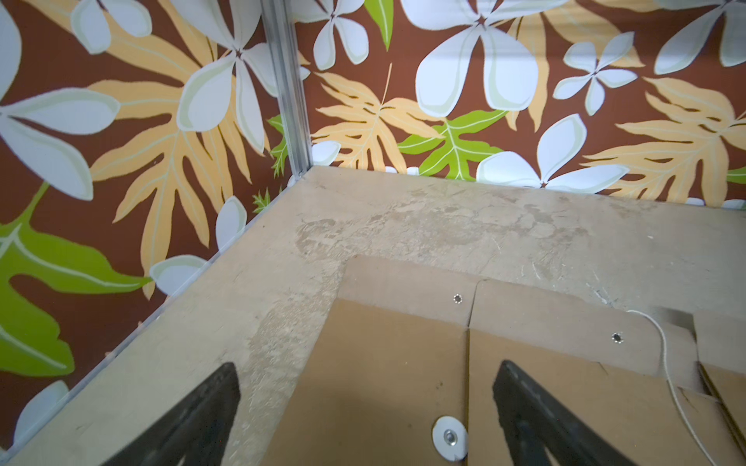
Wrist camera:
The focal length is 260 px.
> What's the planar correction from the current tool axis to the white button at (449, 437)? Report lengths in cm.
right 5.2 cm, down 10.6 cm
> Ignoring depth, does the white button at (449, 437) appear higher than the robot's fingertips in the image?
no
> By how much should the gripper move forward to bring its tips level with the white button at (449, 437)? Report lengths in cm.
approx. 3.4 cm
